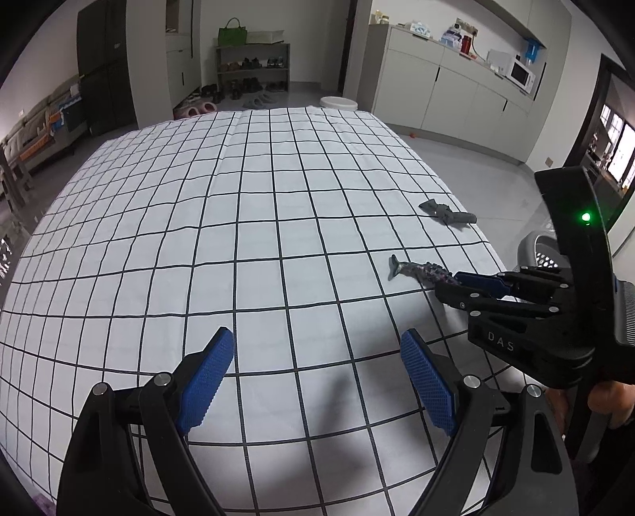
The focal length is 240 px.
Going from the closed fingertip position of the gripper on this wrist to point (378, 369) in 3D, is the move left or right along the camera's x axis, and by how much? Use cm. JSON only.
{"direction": "right", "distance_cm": 4.2}

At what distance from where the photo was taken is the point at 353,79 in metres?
1.507

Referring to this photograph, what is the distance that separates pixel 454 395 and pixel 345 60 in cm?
307.2

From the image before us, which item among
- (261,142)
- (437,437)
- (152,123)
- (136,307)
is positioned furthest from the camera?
(152,123)

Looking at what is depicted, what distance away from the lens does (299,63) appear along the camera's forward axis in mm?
2091

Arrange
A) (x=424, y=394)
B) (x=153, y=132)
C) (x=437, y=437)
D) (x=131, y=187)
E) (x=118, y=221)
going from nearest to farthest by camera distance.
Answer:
(x=424, y=394) → (x=437, y=437) → (x=118, y=221) → (x=131, y=187) → (x=153, y=132)

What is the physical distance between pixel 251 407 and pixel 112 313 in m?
0.145

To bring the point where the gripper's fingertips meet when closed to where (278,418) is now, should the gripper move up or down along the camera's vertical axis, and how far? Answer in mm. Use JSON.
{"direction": "down", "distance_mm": 59}

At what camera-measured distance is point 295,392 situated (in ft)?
0.458

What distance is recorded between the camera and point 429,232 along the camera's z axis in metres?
0.244

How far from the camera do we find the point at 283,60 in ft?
6.297

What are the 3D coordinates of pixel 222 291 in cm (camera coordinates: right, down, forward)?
(-7.4, 2.0, 17.9)

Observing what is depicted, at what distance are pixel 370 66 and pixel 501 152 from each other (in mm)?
1589

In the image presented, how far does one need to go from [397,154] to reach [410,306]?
0.931ft

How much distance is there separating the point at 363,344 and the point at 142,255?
8.38 inches

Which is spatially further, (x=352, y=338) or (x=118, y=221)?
(x=118, y=221)

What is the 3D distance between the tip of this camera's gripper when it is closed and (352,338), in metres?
0.047

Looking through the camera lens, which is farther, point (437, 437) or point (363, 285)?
point (363, 285)

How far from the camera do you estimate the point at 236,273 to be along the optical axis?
19.0 cm

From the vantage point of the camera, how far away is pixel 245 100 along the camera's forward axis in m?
1.908

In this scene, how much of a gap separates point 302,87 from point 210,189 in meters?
2.932

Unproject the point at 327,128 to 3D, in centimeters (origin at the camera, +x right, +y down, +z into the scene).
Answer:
(1.7, -25.1, 39.5)

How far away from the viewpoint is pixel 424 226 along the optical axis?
0.822 feet

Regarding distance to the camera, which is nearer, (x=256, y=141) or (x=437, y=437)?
(x=437, y=437)

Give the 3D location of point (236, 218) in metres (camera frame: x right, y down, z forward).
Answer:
(-0.080, -0.046, 0.227)

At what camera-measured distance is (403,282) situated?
0.200 m

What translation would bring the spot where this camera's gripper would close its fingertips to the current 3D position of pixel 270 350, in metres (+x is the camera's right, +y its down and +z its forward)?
(-0.032, 0.023, 0.025)
